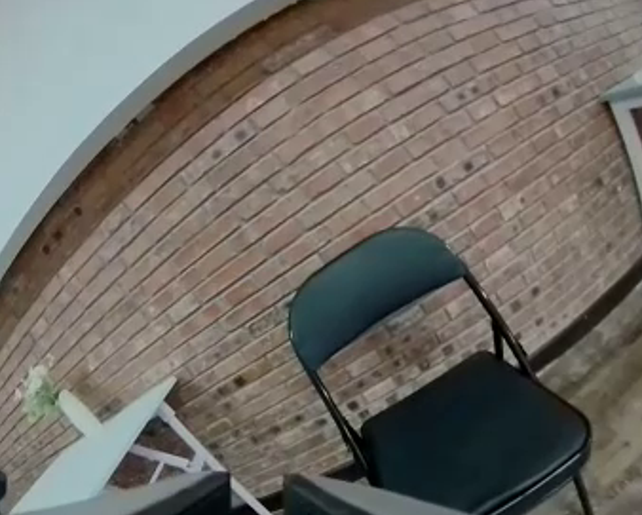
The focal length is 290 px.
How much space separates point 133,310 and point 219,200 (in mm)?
437

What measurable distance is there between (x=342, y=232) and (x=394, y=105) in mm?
386

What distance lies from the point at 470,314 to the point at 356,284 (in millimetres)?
467

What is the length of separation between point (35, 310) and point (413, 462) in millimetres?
1268

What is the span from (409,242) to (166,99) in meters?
0.751

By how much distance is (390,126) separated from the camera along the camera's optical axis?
809 millimetres

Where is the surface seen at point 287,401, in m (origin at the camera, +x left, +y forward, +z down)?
(0.097, 0.854, 0.466)

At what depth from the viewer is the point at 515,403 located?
0.489m

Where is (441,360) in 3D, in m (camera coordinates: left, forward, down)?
(-0.406, 0.897, 0.317)

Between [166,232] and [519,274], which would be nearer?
[166,232]

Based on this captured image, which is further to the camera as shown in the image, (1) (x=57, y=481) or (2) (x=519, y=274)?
(2) (x=519, y=274)

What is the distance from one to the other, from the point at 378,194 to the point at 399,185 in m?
0.066

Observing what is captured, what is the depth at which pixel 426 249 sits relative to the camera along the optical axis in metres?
0.667

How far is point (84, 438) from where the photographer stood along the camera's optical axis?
0.751 m

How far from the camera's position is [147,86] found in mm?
618

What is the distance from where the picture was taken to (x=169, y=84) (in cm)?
67.8

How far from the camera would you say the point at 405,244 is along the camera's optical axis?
0.676 m

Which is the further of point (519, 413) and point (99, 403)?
point (99, 403)

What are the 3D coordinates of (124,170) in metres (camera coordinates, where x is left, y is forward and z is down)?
(0.552, 0.730, -0.285)

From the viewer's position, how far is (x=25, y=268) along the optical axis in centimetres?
69.9

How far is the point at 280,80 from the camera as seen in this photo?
0.765 meters
